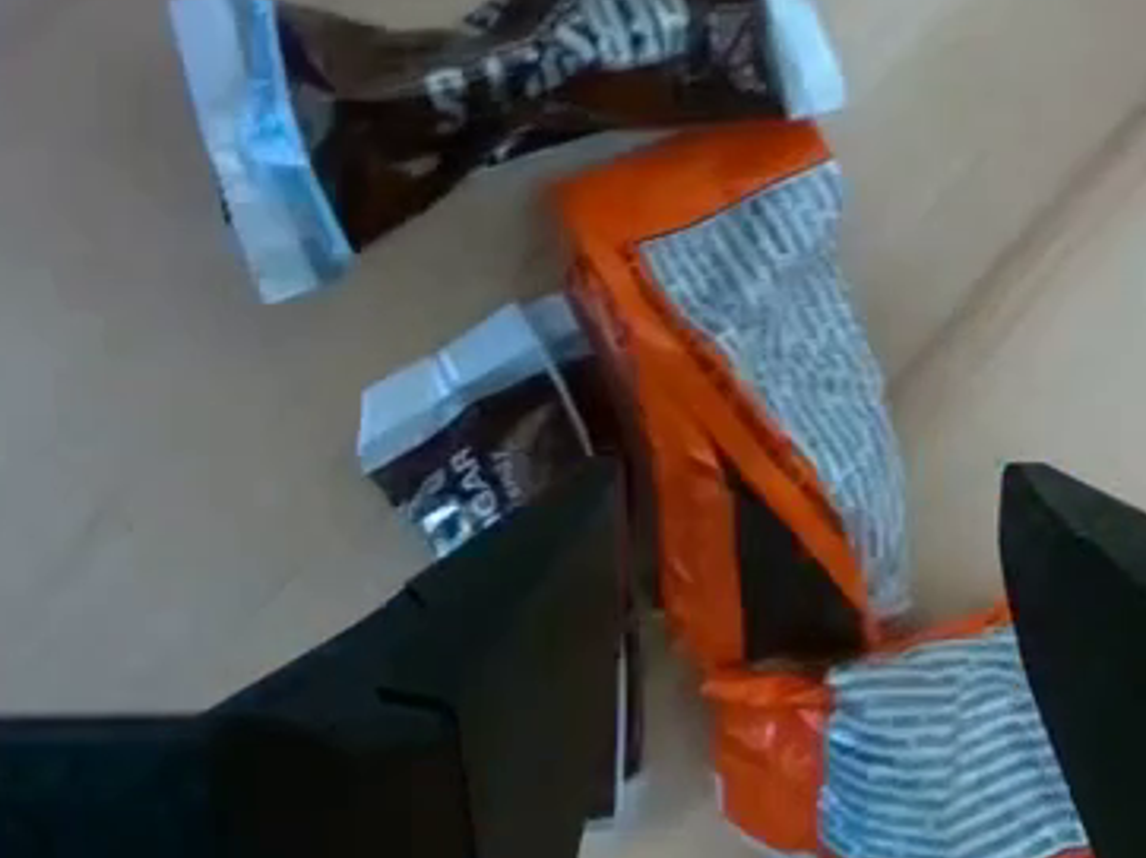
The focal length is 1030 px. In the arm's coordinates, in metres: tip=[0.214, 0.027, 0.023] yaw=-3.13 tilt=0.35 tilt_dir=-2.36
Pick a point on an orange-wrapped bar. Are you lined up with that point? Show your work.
Orange-wrapped bar: pixel (764, 432)
Going straight down, the gripper lands at: (790, 482)
Offset right in the picture ≈ -0.003 m
Offset up in the picture ≈ 0.006 m
Picture right, in the arm's axes = (cos(yaw), sin(yaw)) = (cos(-3.13), sin(-3.13)) = (-1.000, -0.012)
Picture up, in the arm's axes = (-sin(yaw), cos(yaw)) = (0.012, -1.000)
Move = offset right × picture right + offset up × picture up = -0.003 × (-1.000, -0.012) + 0.006 × (0.012, -1.000) = (0.003, -0.006) m
Goal = tip + move = (0.214, 0.027) + (0.003, -0.006) = (0.217, 0.021) m
Distance to move = √(0.003² + (-0.006)²) = 0.007 m
Lined up (within 0.02 m)? 0.007 < 0.02, so yes
